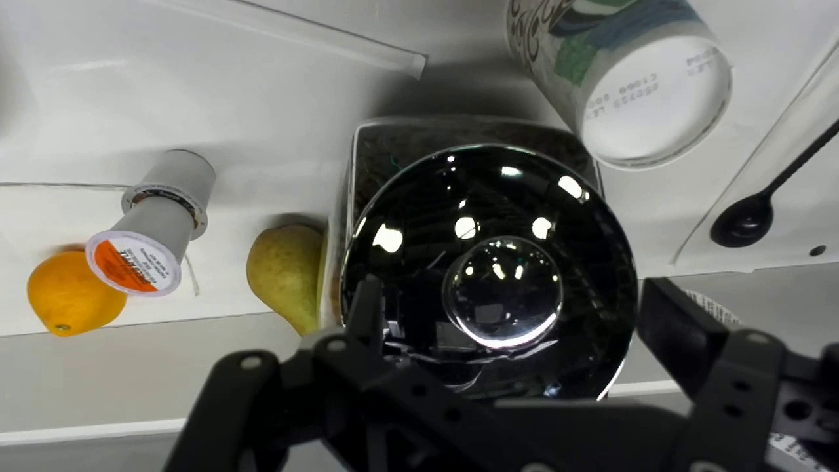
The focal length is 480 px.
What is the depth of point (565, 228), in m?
0.204
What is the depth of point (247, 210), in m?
0.368
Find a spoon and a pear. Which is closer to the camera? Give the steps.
Spoon: at (741, 227), depth ~ 37.9 cm
Pear: at (284, 257), depth ~ 33.9 cm
Comparison: 33.9 < 37.9
Closer to the camera: pear
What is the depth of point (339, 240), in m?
0.238
